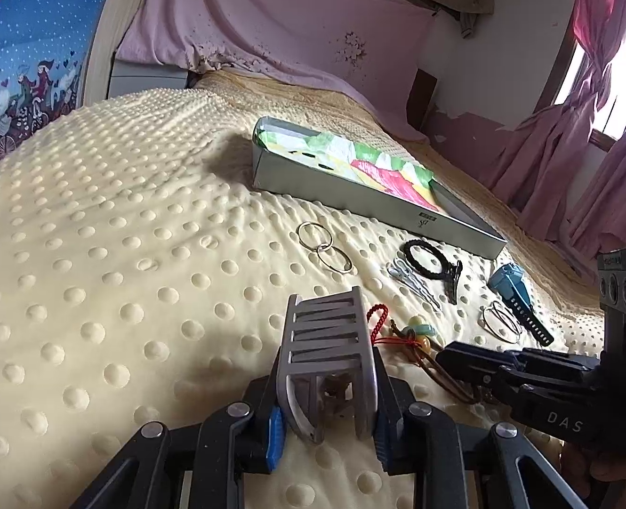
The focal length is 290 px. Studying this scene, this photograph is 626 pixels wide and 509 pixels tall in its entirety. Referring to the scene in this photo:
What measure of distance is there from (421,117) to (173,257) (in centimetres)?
201.2

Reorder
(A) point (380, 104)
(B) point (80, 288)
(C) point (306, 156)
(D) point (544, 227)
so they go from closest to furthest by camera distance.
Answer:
(B) point (80, 288) < (C) point (306, 156) < (D) point (544, 227) < (A) point (380, 104)

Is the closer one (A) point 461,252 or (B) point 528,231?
(A) point 461,252

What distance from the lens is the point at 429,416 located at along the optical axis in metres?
0.066

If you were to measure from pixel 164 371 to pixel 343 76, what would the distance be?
178.8cm

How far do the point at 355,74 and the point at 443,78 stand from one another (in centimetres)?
66.2

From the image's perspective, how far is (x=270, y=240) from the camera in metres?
0.197

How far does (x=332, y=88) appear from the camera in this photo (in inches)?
48.19

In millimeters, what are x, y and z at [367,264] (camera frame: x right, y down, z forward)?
(42, 8, 220)

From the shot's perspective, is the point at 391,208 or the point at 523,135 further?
the point at 523,135

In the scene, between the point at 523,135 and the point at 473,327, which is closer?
the point at 473,327

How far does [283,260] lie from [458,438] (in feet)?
0.496

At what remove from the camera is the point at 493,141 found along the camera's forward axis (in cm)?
120.8

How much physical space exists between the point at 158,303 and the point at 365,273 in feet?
0.477

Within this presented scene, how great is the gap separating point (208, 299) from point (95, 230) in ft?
0.270

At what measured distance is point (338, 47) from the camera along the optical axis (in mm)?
1391

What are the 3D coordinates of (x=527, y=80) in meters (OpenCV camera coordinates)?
(1.054, -0.927, 0.965)

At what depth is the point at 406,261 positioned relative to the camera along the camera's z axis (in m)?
0.250

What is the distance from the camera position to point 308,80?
47.44 inches

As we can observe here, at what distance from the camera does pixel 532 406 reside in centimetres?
9.1

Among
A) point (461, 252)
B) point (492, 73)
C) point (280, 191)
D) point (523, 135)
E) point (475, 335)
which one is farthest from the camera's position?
point (492, 73)

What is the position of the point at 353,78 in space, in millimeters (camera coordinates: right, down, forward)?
(224, -1061, 1501)

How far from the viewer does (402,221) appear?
289 mm
